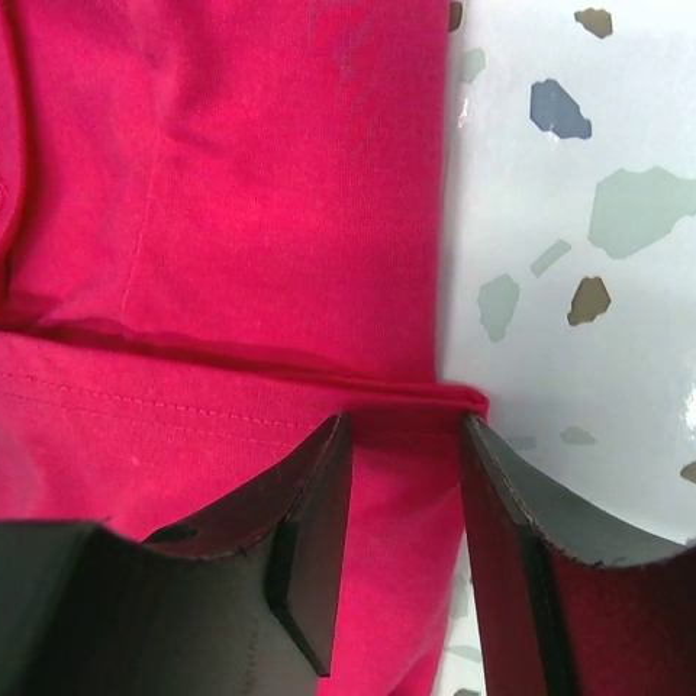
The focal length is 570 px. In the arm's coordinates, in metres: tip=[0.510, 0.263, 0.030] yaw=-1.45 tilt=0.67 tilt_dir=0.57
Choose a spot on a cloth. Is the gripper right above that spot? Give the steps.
Cloth: at (189, 192)
Spot straight below the gripper: (403, 425)
Gap right in the picture ≈ -0.054 m
Gap up in the picture ≈ 0.059 m
Picture right, in the arm's axes = (cos(yaw), sin(yaw)) = (cos(-1.45), sin(-1.45)) = (0.121, -0.993)
Picture up, in the arm's axes = (-sin(yaw), cos(yaw)) = (0.993, 0.121)
Move = gap right × picture right + gap up × picture up = -0.054 × (0.121, -0.993) + 0.059 × (0.993, 0.121) = (0.052, 0.061) m
New position = tip + move = (0.510, 0.263) + (0.052, 0.061) = (0.562, 0.324) m
Length of the move = √(0.052² + 0.061²) = 0.080 m
Lined up (within 0.02 m)? 0.080 ≥ 0.02, so no
